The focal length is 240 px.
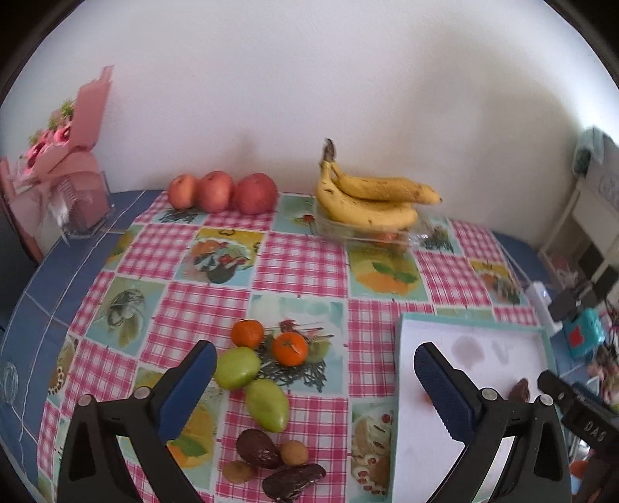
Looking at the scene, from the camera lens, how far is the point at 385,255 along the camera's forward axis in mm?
367

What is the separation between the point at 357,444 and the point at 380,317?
0.514ft

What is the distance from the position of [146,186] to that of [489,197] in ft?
2.75

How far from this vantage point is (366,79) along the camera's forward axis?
0.30m

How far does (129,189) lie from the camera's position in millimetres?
464

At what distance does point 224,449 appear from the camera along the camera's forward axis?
17.3 cm

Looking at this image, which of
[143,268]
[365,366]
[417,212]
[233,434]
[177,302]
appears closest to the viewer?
[233,434]

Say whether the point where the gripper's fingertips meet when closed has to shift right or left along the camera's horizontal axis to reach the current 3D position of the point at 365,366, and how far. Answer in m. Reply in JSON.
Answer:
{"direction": "right", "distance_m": 0.058}

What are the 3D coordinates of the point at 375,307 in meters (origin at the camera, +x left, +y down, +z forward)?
(-0.080, 0.045, 0.295)

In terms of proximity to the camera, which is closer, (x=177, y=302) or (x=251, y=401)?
(x=251, y=401)

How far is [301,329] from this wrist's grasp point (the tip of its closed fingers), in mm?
147

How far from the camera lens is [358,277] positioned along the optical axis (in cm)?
32.7

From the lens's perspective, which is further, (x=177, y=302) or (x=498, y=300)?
(x=498, y=300)

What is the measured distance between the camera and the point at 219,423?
0.19 metres

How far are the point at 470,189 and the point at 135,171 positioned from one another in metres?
0.80

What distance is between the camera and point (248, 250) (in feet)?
1.13

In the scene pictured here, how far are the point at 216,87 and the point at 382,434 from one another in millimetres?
586

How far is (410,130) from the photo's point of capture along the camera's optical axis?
1.177ft

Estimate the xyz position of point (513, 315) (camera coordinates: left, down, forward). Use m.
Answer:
(-0.342, 0.074, 0.294)

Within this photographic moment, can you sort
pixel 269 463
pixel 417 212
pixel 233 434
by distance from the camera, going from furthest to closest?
pixel 417 212
pixel 233 434
pixel 269 463

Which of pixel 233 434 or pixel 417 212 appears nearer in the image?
pixel 233 434

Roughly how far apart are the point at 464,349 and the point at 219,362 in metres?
0.30

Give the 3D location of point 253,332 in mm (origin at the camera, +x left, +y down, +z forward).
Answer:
(62, 63, 235)

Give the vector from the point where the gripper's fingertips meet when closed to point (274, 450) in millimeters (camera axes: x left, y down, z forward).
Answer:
(34, 122, 33)

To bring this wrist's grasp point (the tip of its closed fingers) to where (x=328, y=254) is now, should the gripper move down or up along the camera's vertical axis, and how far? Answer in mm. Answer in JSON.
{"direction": "up", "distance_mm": 62}

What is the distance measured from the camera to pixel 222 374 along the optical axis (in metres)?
0.20

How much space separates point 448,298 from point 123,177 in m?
0.77
